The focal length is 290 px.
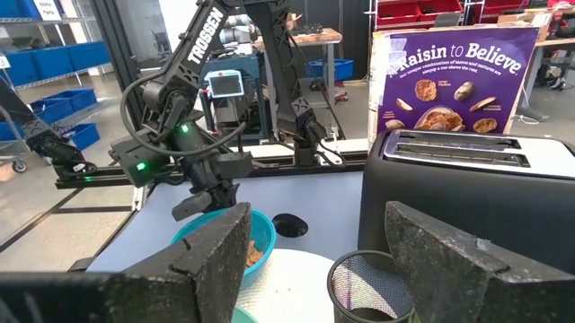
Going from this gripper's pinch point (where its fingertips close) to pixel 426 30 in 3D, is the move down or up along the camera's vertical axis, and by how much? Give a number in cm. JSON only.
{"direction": "up", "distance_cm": 20.3}

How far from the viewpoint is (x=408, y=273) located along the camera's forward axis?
0.290 feet

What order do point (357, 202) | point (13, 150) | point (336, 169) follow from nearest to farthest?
point (357, 202) → point (336, 169) → point (13, 150)

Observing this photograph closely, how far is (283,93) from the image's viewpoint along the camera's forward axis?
601mm

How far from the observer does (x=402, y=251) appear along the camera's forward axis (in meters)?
0.092

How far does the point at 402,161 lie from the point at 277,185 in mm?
357

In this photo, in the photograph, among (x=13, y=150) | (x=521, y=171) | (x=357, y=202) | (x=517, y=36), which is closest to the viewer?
(x=521, y=171)

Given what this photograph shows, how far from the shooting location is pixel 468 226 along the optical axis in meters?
0.319

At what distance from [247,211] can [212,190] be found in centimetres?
37.9

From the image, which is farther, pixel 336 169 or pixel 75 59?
pixel 75 59

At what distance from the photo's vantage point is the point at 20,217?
2.297m

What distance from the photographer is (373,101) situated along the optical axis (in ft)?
1.524

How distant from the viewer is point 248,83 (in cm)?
271.2

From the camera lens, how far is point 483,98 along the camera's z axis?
16.80 inches

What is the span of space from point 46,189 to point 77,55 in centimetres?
177.9

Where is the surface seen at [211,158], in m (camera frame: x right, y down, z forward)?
(-0.124, -0.008, 0.465)

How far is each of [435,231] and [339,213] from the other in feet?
1.565

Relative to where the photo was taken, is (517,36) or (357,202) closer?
(517,36)

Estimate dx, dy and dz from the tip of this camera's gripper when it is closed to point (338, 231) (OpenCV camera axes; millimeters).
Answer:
(74, 99, 390)

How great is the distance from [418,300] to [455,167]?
27.4cm

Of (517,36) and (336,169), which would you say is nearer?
(517,36)

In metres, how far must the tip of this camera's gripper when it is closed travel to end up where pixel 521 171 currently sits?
0.288

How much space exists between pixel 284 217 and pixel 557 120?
350.6cm

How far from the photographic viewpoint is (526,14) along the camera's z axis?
2.541 m

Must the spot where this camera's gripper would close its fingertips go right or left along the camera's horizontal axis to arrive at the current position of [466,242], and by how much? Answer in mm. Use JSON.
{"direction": "right", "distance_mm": 33}

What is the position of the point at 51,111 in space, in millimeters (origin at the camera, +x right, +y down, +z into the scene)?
(-2789, -609, 3385)

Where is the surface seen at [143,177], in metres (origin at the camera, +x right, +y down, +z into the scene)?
(-0.220, 0.021, 0.437)
